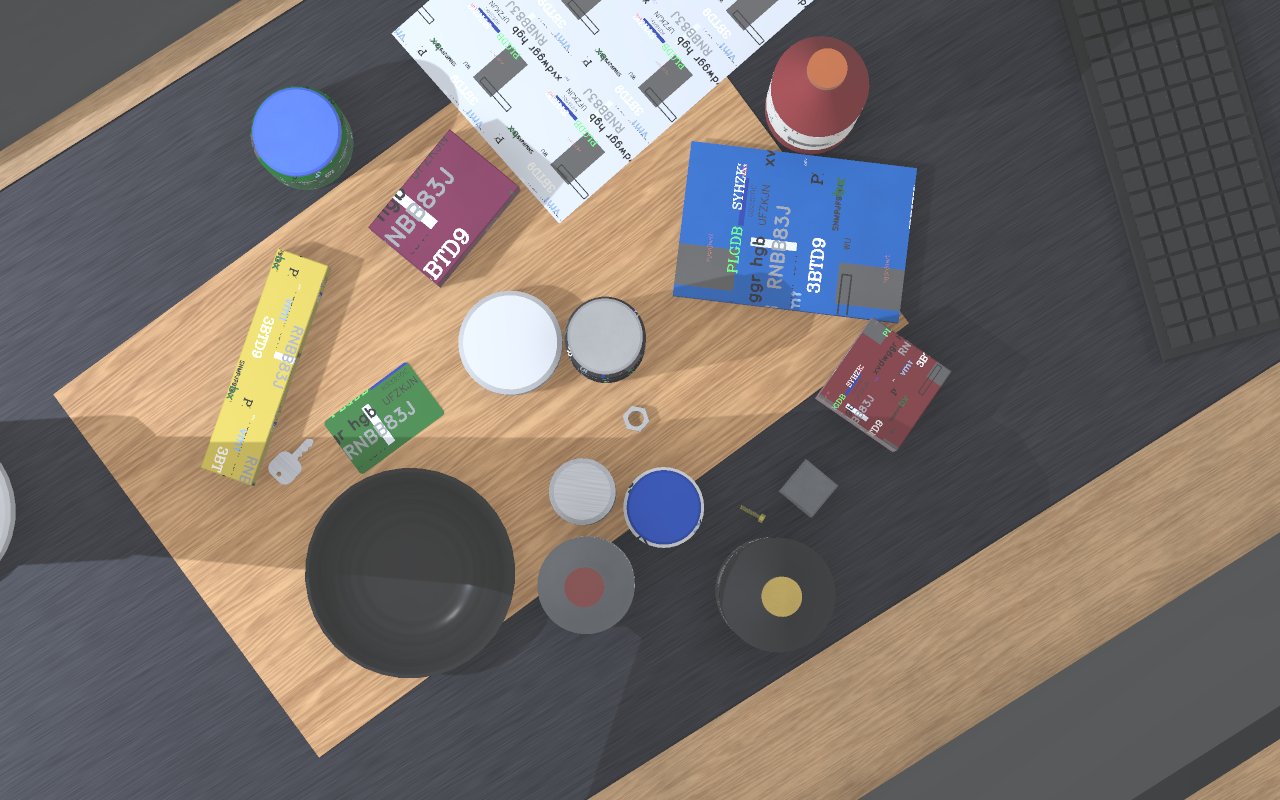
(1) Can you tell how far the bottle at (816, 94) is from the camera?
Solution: 3.18 m
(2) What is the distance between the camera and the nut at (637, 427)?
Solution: 3.41 m
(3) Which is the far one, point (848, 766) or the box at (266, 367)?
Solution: point (848, 766)
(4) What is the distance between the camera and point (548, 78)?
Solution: 3.43 m
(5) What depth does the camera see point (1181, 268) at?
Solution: 3.41 m
